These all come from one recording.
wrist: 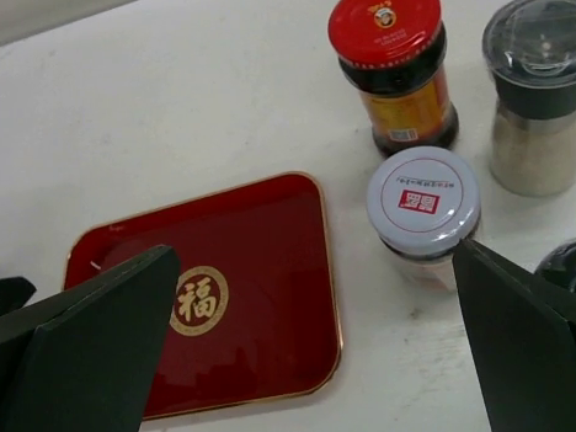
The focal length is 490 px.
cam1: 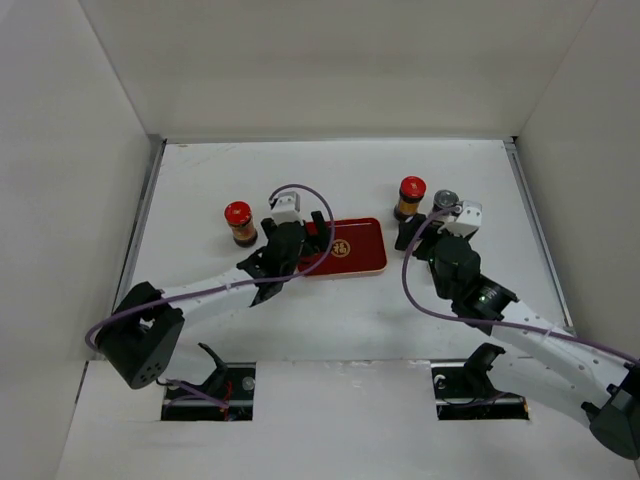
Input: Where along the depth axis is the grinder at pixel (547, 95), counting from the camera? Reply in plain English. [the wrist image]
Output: Depth: 22.3 centimeters.
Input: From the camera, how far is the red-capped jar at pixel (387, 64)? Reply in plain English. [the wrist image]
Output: 25.8 centimeters from the camera.
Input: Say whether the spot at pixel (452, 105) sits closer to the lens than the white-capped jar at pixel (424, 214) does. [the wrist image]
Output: no
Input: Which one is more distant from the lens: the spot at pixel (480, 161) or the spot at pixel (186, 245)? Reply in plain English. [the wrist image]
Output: The spot at pixel (186, 245) sits farther back.
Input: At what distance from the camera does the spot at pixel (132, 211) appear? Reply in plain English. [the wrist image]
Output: The camera is 46.5 centimeters from the spot at pixel (132, 211).
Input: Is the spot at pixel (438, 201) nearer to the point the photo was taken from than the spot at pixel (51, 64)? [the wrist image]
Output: yes
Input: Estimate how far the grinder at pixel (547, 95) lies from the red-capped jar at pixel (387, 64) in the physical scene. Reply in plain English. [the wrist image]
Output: It's about 8.4 centimeters.
